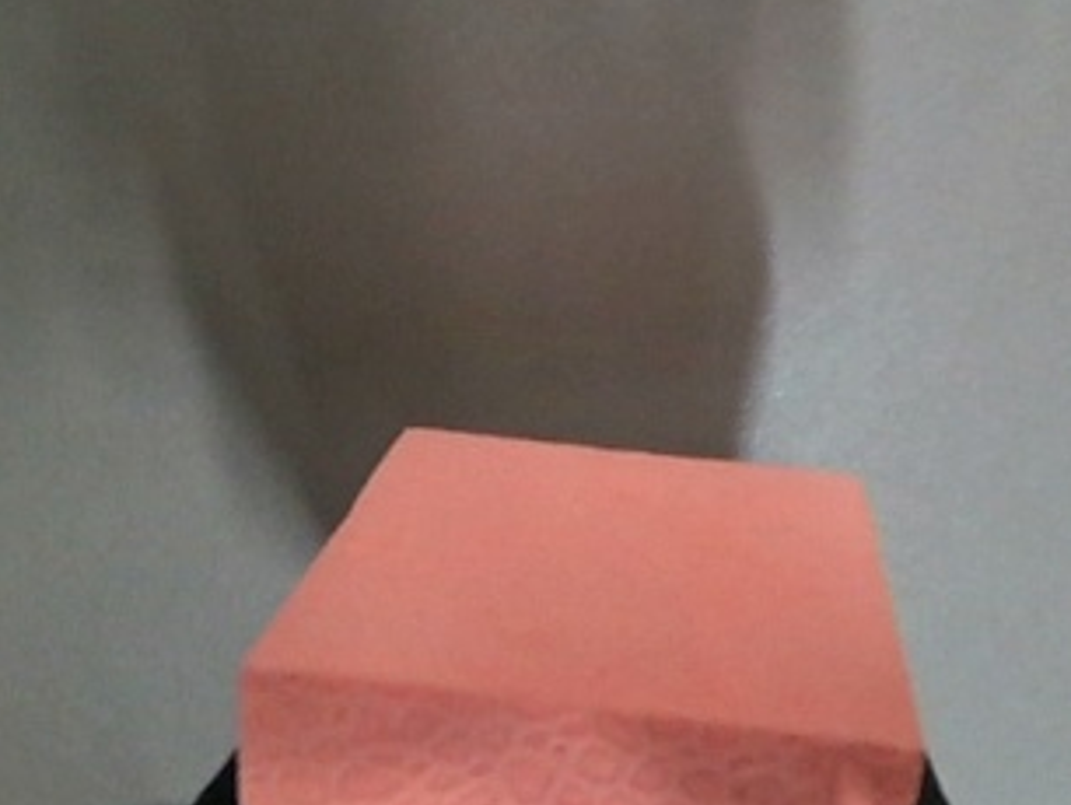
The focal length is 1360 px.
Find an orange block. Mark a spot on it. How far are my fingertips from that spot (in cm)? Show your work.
Where the fingertips would meet: pixel (594, 786), depth ≈ 16.4 cm
Orange block: pixel (586, 757), depth ≈ 11.6 cm
Forward = object depth − fingertip depth = 11.6 − 16.4 = -4.8 cm
Right of the fingertips ≈ 0.2 cm
Down from the fingertips ≈ -2.1 cm
Distance = √(forward² + right² + down²) = √((-4.8)² + 0.2² + (-2.1)²) = 5.2 cm
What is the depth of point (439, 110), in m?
0.182
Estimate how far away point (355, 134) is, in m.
0.182
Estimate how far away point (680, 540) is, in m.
0.151
